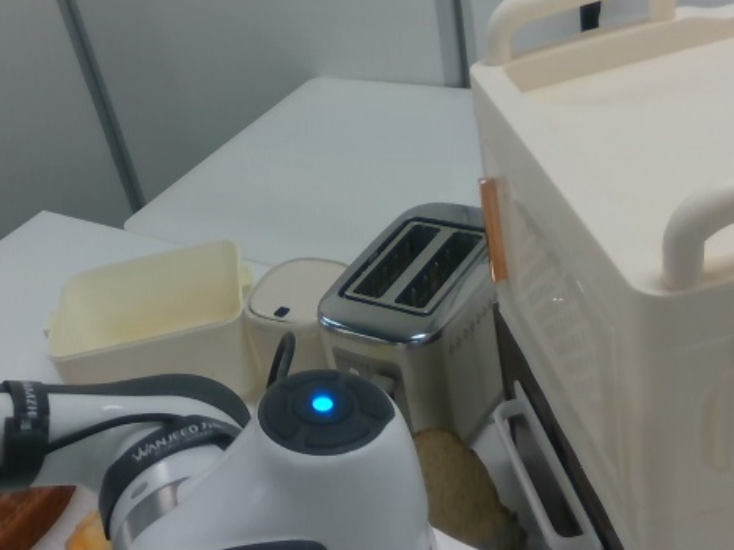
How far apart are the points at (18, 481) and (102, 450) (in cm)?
5.1
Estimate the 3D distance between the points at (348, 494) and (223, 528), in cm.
6.5
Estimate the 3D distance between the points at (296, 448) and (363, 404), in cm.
4.5
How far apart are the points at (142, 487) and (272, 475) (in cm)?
8.6
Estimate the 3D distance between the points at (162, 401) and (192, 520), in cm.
10.0
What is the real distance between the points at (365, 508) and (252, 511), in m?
0.058
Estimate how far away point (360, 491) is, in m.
0.480
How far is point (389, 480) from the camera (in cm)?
48.6
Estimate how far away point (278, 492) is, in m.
0.479
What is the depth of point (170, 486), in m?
0.516
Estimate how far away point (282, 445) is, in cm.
47.9
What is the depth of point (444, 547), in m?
0.577
